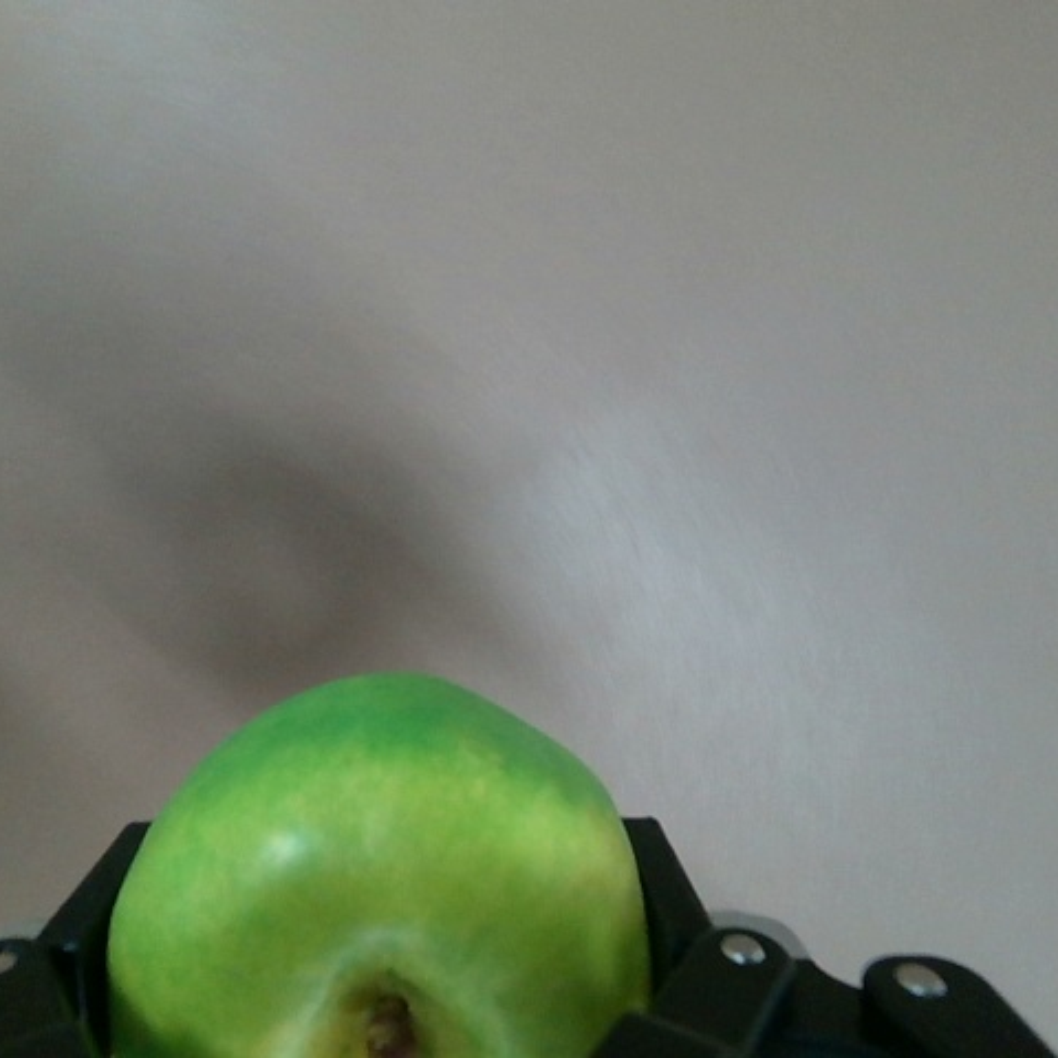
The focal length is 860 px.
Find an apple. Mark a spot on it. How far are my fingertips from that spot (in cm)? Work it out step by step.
Where the fingertips would meet: at (394, 843), depth ≈ 16.4 cm
Apple: at (389, 876), depth ≈ 10.6 cm
Ahead = object depth − fingertip depth = 10.6 − 16.4 = -5.8 cm
Right of the fingertips ≈ 0.3 cm
Down from the fingertips ≈ -1.7 cm
Straight-line distance = √(ahead² + right² + down²) = √((-5.8)² + 0.3² + (-1.7)²) = 6.1 cm
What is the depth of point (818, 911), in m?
0.279
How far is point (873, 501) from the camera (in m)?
0.271
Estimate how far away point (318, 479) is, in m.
0.278
